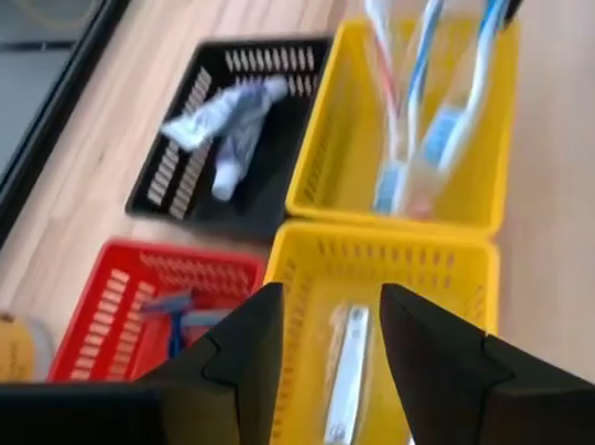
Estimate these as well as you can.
In the wrist camera image, does the black basket located at column 224, row 128 need to be moved right or left to be at the silver tube located at column 345, row 371?
1. right
2. left
Answer: 1
As seen in the picture, which way should the gripper move horizontally to make room between itself and the red basket located at column 160, row 313?
1. right
2. left
Answer: 1
Should the gripper be moved down or up in the picture so that it moves toward the black basket located at column 224, row 128?
1. up
2. down
Answer: 1
